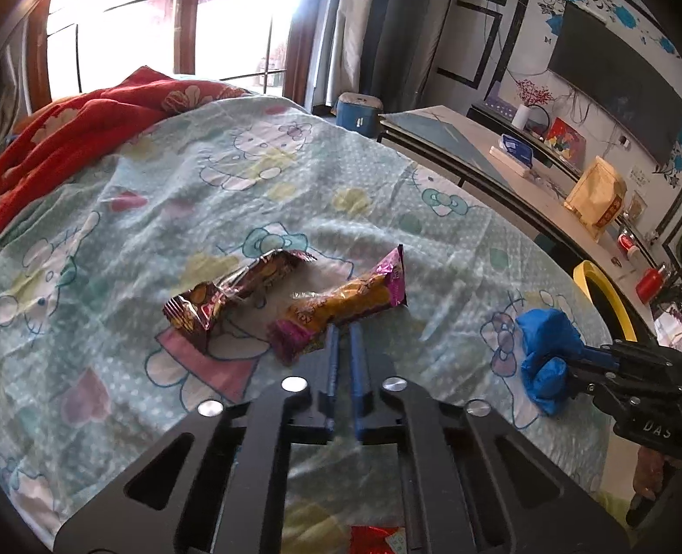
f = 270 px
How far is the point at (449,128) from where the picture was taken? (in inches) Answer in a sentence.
Along the camera's viewing axis, the point at (449,128) is 33.4 in out.

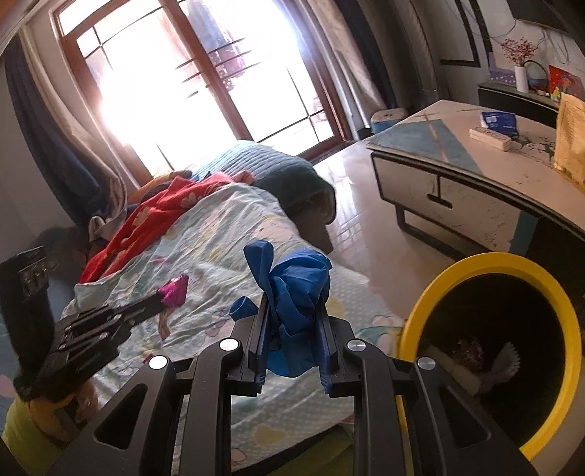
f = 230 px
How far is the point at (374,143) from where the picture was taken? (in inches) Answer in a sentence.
Along the camera's viewing axis, the point at (374,143) is 30.9 in out.

